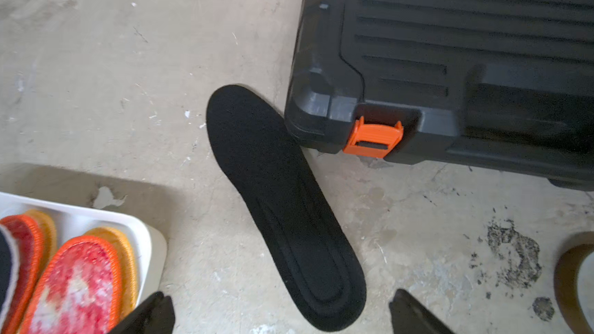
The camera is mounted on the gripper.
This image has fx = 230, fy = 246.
Which image direction, left or right, takes a centred tool away from the black case at pixel (436, 50)? Format: JSON
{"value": "left"}
To tow the red-patterned insole at pixel (73, 312) farther from the black insole at pixel (259, 157), which way should the robot drag it, left or right? Format: JSON
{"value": "left"}
If the image is covered over from the bottom upward, is the red-patterned insole at pixel (73, 312) hidden before the black insole at pixel (259, 157)? Format: JSON
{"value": "yes"}
As the camera sees it, on which side, right or left, is the black insole at pixel (259, 157) free to be touched without a sideways swipe also catching the red-patterned insole at pixel (73, 312)? Format: JSON
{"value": "right"}
